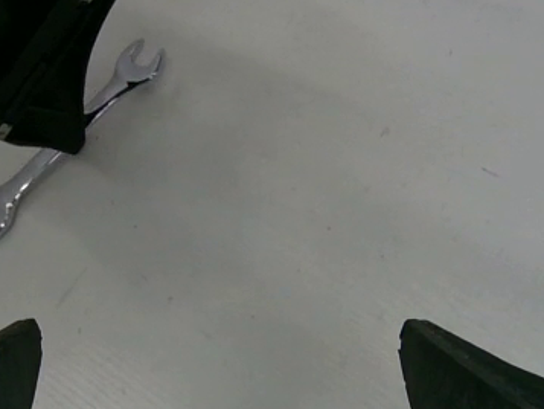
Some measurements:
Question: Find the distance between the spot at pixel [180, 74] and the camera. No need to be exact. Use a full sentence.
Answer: The z-distance from the camera to the spot at pixel [180, 74] is 40 cm.

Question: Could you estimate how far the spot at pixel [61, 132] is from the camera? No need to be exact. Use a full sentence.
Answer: The spot at pixel [61, 132] lies at roughly 35 cm from the camera.

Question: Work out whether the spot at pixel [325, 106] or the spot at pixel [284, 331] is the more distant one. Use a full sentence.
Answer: Out of the spot at pixel [325, 106] and the spot at pixel [284, 331], the one further from the camera is the spot at pixel [325, 106].

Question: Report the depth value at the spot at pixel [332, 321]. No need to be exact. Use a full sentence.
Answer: The spot at pixel [332, 321] is at a depth of 32 cm.

